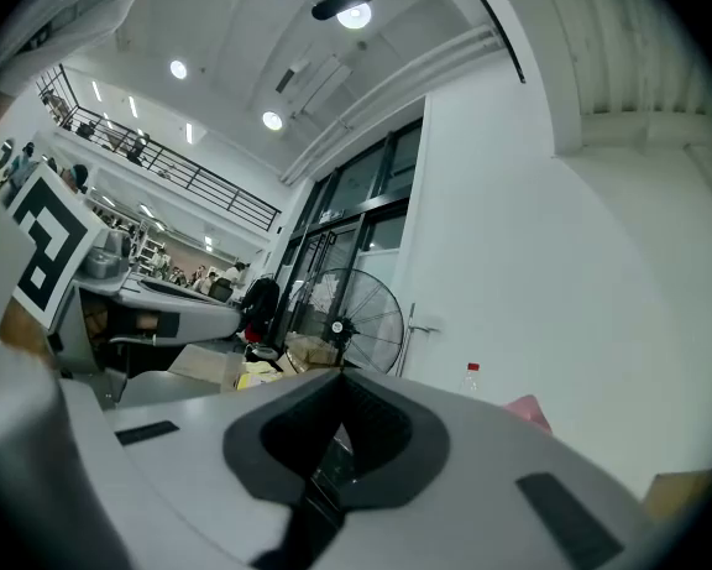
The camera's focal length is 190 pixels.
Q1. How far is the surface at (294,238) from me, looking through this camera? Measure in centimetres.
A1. About 396.1 cm.

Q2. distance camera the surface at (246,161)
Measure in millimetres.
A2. 4280 mm, roughly.

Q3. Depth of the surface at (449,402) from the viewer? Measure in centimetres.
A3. Maybe 6.7 cm.

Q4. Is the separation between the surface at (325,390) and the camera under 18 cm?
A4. yes

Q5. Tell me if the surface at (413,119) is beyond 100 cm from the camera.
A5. yes

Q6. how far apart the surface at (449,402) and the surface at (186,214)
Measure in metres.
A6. About 6.093 m apart.

